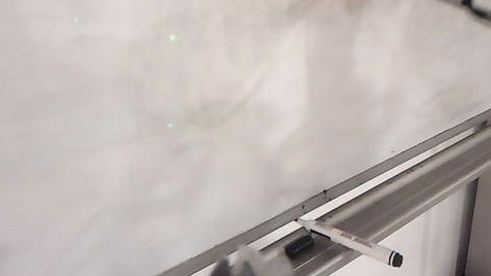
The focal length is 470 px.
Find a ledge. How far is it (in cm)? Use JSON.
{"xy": [432, 174], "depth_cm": 67.4}
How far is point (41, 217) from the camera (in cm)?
36.3
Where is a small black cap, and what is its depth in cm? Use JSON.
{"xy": [299, 245], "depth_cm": 53.2}
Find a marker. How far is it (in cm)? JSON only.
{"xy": [350, 239], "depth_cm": 51.0}
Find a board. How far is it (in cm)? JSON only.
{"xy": [144, 45], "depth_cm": 37.3}
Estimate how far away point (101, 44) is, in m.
0.35
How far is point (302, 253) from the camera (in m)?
0.53
